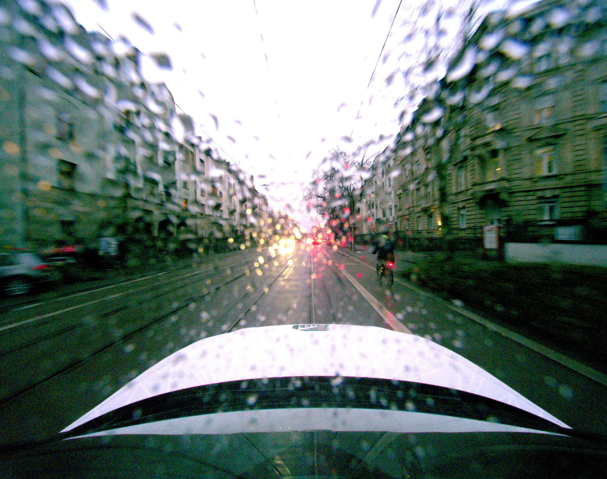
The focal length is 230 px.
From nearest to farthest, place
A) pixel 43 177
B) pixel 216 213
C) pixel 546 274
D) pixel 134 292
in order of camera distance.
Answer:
pixel 546 274 < pixel 134 292 < pixel 43 177 < pixel 216 213

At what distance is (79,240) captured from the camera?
13.8m

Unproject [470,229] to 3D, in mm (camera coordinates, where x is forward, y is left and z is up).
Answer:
(21022, -15038, 834)

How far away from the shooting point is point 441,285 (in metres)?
6.73

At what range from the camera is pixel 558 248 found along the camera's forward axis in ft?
26.7

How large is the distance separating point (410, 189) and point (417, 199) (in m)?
2.49

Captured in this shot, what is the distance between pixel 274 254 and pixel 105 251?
41.5 feet

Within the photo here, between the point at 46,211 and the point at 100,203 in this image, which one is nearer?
the point at 46,211

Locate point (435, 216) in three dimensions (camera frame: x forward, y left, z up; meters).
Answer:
(27.24, -15.31, 2.57)

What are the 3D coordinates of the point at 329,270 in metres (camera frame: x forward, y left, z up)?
(10.62, -1.01, -1.50)

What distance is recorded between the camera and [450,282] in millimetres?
6601

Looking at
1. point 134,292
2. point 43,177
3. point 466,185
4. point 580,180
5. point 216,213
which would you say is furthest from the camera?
point 216,213

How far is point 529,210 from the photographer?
17456 mm

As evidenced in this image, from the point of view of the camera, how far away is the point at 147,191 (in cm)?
2400

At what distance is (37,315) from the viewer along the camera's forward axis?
209 inches

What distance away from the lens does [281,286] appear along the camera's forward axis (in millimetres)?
7419

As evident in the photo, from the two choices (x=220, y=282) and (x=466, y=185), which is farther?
(x=466, y=185)

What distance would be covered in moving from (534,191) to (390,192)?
25641 mm

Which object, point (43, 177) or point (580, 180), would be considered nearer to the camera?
point (43, 177)

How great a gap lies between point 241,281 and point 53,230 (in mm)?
15951

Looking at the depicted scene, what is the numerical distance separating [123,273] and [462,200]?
27055mm

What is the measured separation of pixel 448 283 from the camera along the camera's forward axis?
21.6 feet

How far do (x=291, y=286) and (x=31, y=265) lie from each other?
8.83 metres
